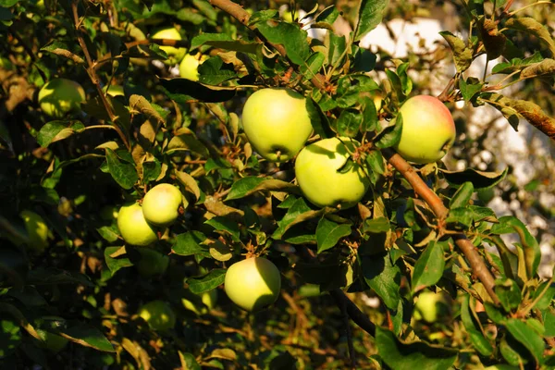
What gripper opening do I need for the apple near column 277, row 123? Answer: 7.0 centimeters
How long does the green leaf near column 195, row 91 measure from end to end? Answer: 7.4 centimeters
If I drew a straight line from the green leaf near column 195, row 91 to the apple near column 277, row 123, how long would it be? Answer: 12.8 centimeters
